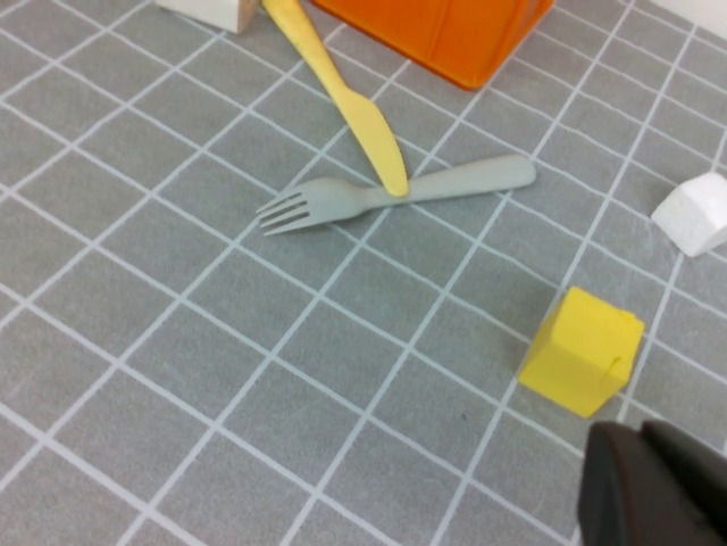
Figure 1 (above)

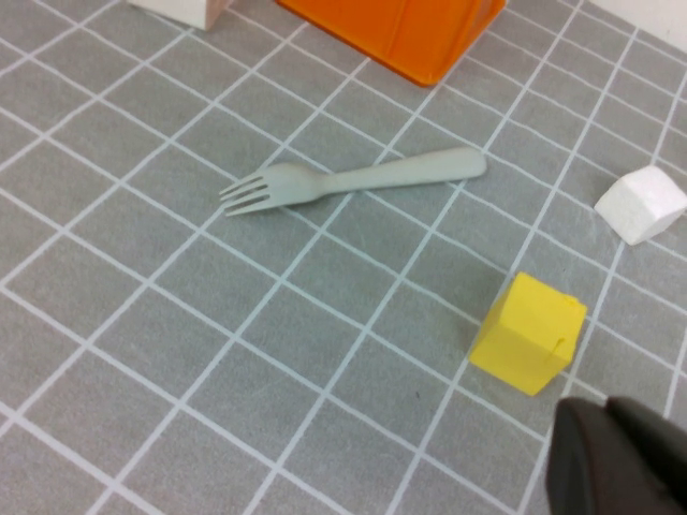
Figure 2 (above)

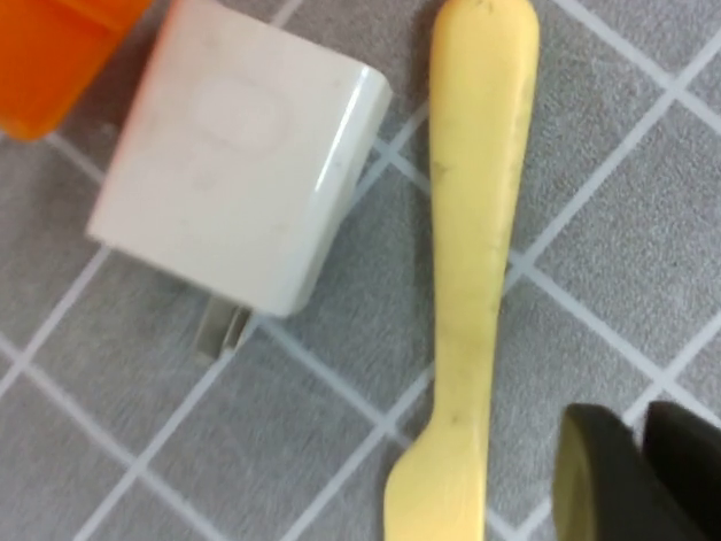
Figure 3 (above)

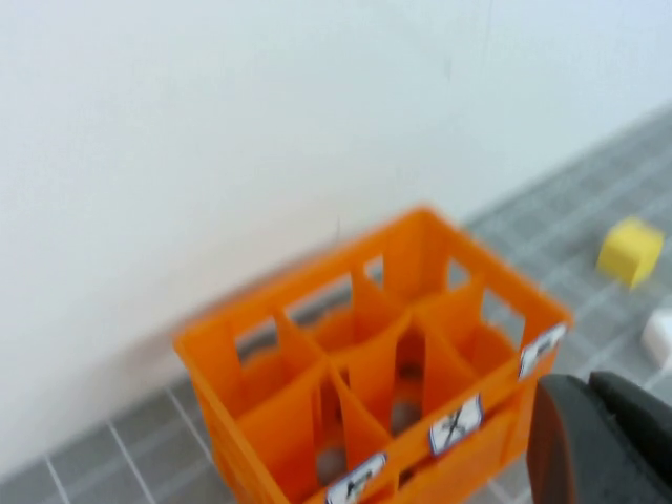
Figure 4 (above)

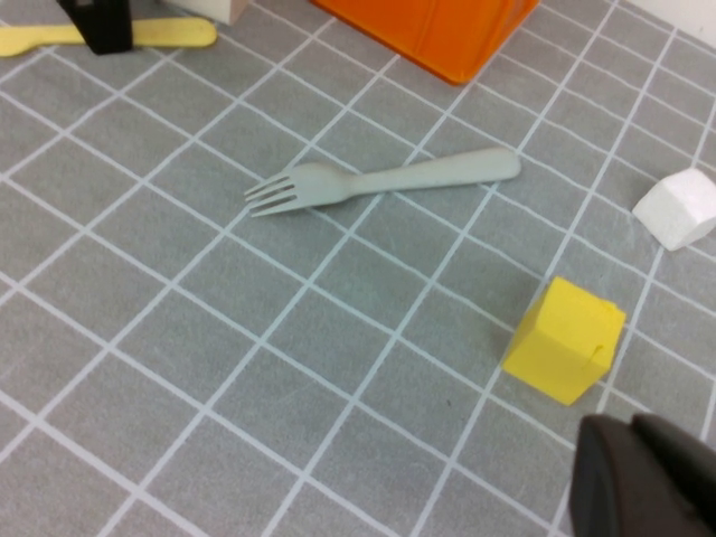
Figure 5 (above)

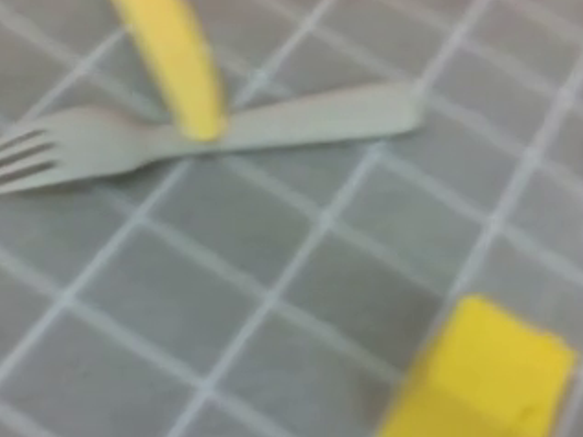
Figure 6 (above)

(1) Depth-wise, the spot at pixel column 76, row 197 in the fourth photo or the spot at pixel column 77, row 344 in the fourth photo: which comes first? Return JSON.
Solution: {"estimate": "spot at pixel column 76, row 197 in the fourth photo"}
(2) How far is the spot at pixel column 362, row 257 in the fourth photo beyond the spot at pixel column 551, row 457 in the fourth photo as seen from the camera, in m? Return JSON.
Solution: {"estimate_m": 0.375}
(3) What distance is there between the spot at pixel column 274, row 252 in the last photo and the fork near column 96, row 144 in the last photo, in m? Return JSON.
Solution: {"estimate_m": 0.064}
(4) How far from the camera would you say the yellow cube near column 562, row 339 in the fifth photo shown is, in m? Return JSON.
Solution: {"estimate_m": 0.285}
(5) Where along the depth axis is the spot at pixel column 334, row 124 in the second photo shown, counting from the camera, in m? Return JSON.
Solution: {"estimate_m": 0.380}
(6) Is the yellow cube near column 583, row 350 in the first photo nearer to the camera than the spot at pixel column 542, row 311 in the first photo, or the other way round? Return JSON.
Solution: {"estimate": "yellow cube near column 583, row 350 in the first photo"}
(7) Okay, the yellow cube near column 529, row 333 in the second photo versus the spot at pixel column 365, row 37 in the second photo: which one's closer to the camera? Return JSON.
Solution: {"estimate": "yellow cube near column 529, row 333 in the second photo"}
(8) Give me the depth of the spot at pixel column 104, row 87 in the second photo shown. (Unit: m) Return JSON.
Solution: {"estimate_m": 0.359}
